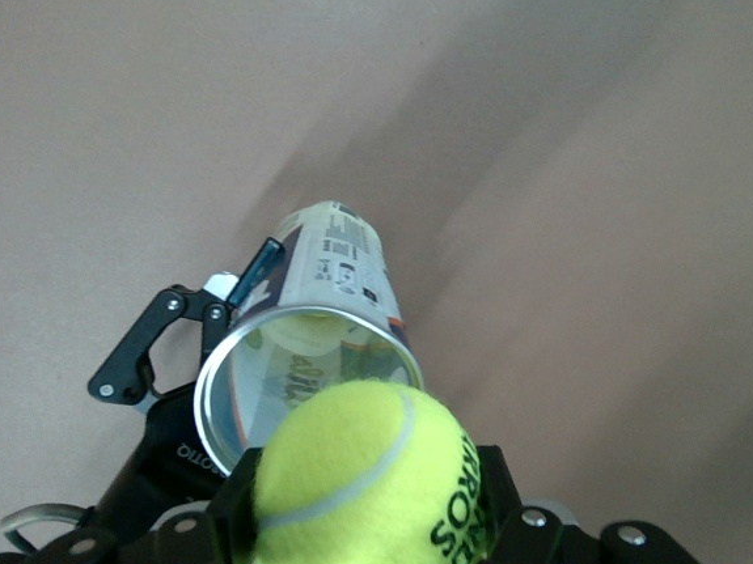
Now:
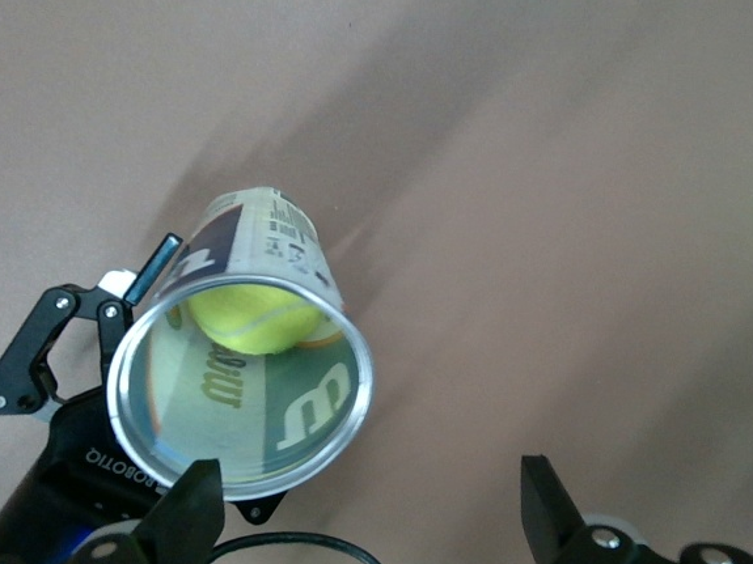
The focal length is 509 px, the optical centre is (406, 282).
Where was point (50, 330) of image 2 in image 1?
[159, 329]
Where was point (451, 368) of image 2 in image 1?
[515, 371]
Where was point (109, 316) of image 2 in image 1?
[213, 317]
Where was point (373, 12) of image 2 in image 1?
[445, 28]
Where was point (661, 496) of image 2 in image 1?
[733, 510]
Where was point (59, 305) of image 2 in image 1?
[170, 306]
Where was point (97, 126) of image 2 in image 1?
[193, 143]
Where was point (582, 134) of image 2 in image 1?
[651, 139]
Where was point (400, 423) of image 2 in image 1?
[464, 424]
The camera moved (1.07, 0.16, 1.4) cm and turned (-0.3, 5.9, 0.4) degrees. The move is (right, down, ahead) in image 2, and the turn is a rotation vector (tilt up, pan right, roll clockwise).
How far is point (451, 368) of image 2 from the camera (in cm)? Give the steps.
In image 1: (515, 371)
Lens distortion: small
Without the rotation = (515, 371) rotated by (0.3, -5.9, -0.4) degrees = (462, 366)
Parallax in x = 462 - 451 = 11 px
Pixels from centre = 462 - 406 = 56 px
Depth = (focal length * move right - pixels from centre * move ahead) / parallax = (509 * 1.07 - 56 * 1.4) / 11 = (544.63 - 78.4) / 11 = 466.23 / 11 = 42.4 cm
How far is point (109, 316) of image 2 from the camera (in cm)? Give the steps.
In image 1: (213, 317)
Lens distortion: small
Without the rotation = (213, 317) rotated by (0.3, -5.9, -0.4) degrees = (151, 317)
Parallax in x = 151 - 109 = 42 px
Pixels from centre = 151 - 406 = -255 px
Depth = (focal length * move right - pixels from centre * move ahead) / parallax = (509 * 1.07 - (-255) * 1.4) / 42 = (544.63 - (-357)) / 42 = 901.63 / 42 = 21.5 cm
